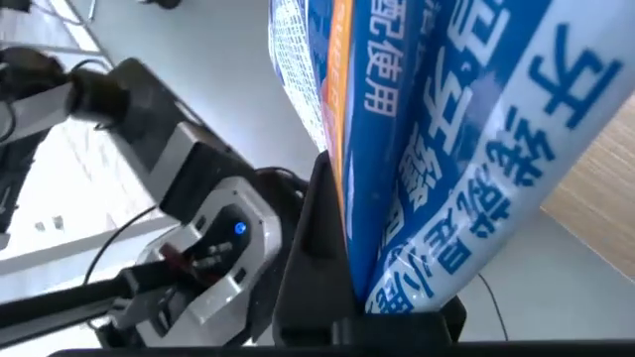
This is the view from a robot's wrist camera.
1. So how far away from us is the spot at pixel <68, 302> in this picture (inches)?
13.6 in
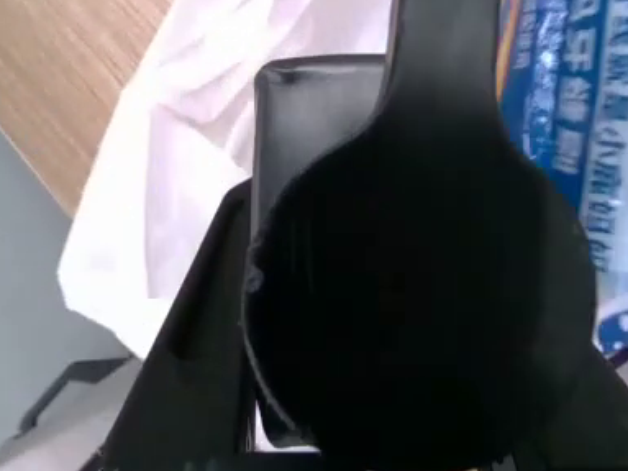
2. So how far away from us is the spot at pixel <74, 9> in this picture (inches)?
12.3 in
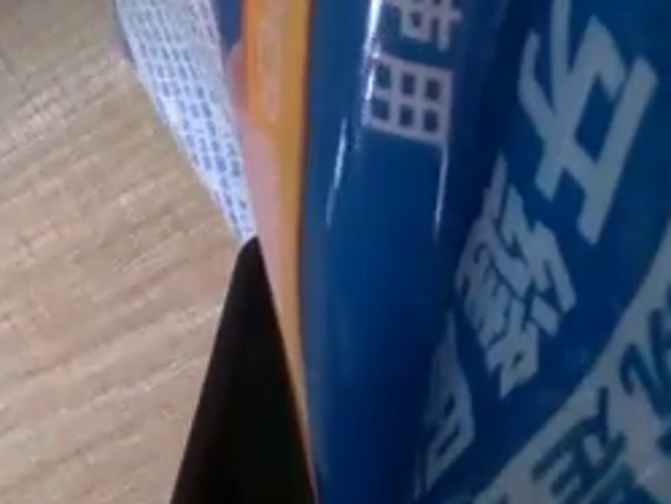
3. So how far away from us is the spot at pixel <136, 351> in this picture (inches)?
6.9 in
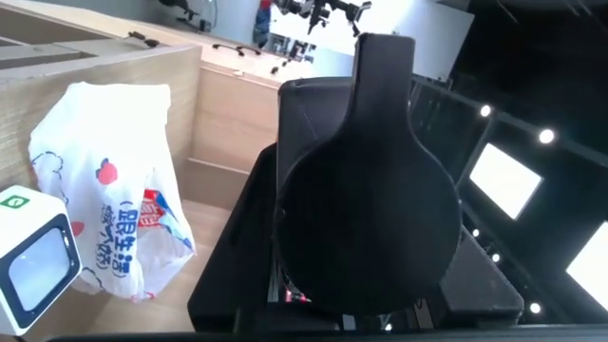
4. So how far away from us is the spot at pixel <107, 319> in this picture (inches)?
23.1 in
